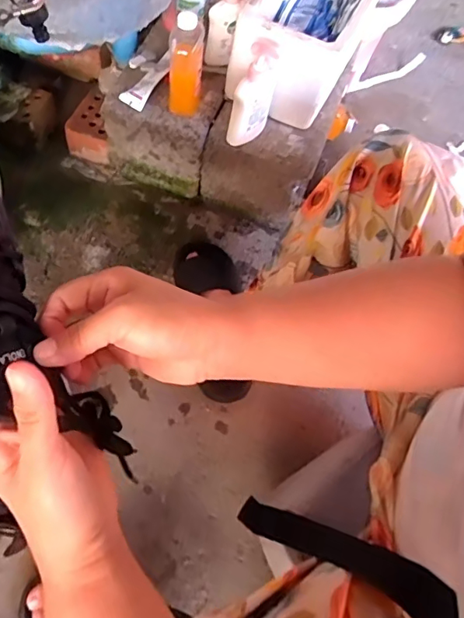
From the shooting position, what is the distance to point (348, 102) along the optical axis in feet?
3.61

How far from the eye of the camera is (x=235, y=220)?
0.95 m

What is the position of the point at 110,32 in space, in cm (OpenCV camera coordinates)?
(-19.5, -44.7, 70.5)

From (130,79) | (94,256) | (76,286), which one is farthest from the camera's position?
(94,256)

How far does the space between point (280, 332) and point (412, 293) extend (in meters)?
0.09

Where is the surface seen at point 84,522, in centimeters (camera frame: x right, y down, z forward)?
(-7.5, 10.0, 26.3)

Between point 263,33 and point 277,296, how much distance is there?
1.776 ft

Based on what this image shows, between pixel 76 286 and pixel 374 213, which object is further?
pixel 374 213

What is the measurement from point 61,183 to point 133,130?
0.769 ft

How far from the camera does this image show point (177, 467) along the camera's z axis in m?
0.80

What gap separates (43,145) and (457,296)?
902 millimetres

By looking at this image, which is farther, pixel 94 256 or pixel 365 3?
pixel 94 256

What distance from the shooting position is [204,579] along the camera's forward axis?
0.77m

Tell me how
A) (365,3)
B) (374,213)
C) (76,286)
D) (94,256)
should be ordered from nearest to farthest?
(76,286) → (374,213) → (365,3) → (94,256)

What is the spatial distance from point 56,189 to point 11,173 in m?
0.10

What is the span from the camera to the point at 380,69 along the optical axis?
1178 millimetres

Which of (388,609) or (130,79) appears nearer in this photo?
(388,609)

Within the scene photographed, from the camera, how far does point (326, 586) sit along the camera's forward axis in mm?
431

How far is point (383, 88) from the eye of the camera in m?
1.15

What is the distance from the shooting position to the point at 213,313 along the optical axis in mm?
298

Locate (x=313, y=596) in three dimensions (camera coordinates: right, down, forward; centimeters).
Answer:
(5.4, 19.9, 42.4)

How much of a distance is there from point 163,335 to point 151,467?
0.56 meters

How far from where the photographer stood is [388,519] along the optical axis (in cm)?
45.9
